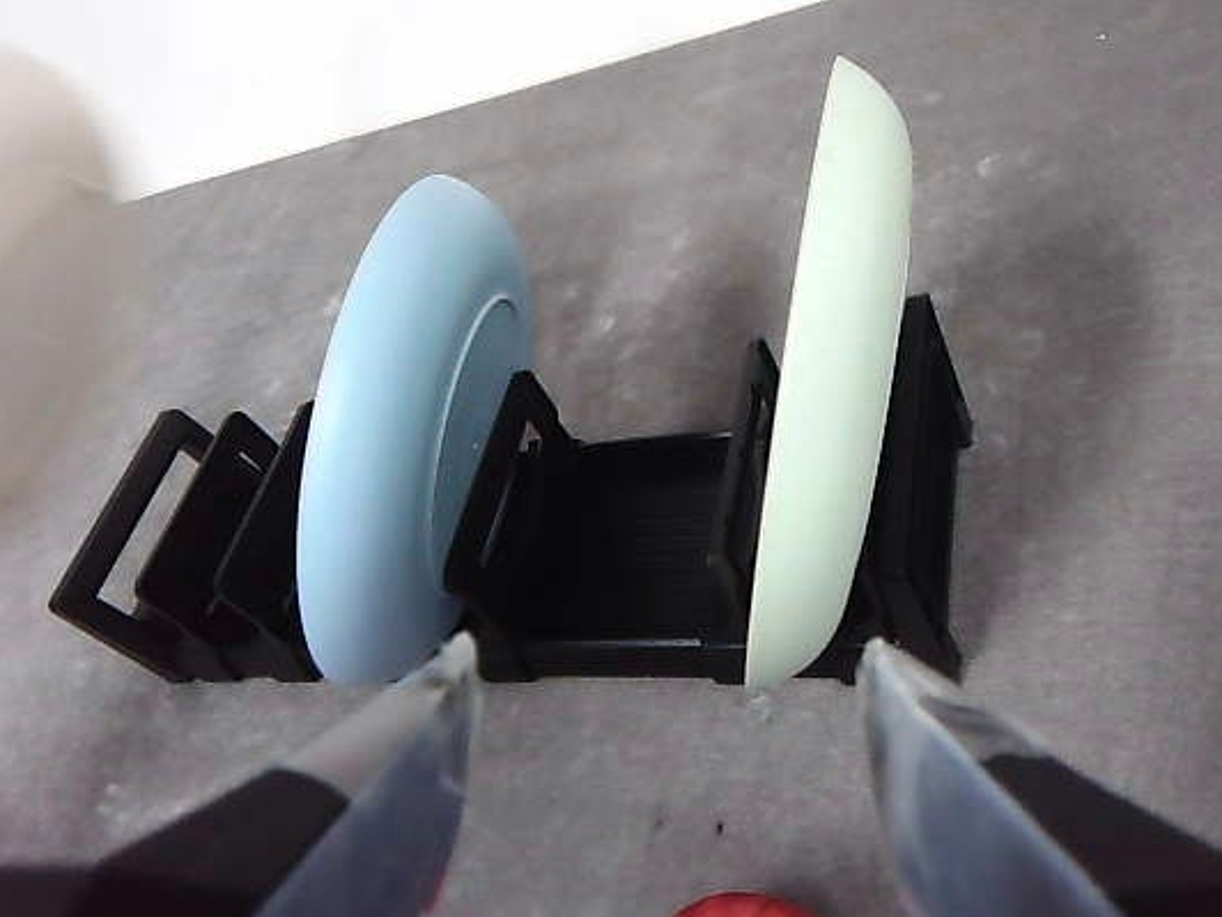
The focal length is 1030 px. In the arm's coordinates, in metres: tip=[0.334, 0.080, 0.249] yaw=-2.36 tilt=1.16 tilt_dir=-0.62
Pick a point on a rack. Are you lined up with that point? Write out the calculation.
Rack: at (612, 532)
Going straight down, the gripper lands: below the picture
Offset right in the picture ≈ -0.114 m
Offset up in the picture ≈ 0.233 m
Picture right, in the arm's axes = (cos(yaw), sin(yaw)) = (cos(-2.36), sin(-2.36)) = (-0.710, -0.704)
Picture up, in the arm's axes = (-sin(yaw), cos(yaw)) = (0.704, -0.710)
Move = offset right × picture right + offset up × picture up = -0.114 × (-0.710, -0.704) + 0.233 × (0.704, -0.710) = (0.245, -0.085) m
New position = tip + move = (0.334, 0.080) + (0.245, -0.085) = (0.579, -0.005) m
Length of the move = √(0.245² + (-0.085)²) = 0.259 m
Lined up (within 0.02 m)? 0.259 ≥ 0.02, so no
